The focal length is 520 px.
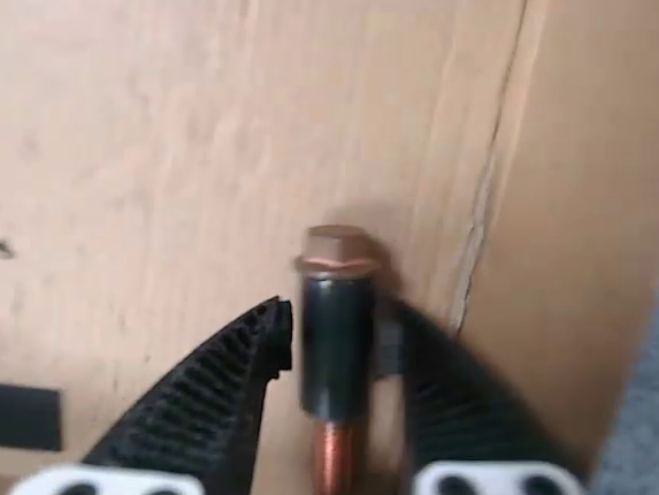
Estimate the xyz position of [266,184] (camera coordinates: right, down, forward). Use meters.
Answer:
(-0.015, -0.015, 0.127)

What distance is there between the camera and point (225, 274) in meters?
0.131

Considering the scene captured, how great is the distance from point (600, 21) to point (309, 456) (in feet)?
0.426

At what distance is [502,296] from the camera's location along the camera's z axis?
0.130 metres

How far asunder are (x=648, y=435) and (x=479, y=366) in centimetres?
6.3

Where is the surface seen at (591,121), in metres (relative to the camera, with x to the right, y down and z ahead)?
(0.061, -0.029, 0.120)

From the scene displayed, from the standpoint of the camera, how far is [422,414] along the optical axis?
94 millimetres

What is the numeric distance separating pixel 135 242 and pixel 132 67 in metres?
0.042

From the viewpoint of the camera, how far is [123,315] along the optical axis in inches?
5.32

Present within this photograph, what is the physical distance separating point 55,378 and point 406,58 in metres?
0.122

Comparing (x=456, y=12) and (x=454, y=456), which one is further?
(x=456, y=12)

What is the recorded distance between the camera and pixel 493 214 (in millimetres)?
126

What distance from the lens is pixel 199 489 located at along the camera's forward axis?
0.077 meters

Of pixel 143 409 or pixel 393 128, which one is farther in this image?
pixel 393 128

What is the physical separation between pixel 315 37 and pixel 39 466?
13.7 centimetres

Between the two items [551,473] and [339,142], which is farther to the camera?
[339,142]

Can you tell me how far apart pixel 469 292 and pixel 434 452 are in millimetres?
53

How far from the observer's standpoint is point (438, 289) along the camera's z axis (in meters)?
0.131

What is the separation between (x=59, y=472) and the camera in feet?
0.255

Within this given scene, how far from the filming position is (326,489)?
0.451 feet

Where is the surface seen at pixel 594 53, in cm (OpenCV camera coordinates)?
(5.9, -4.4, 11.7)
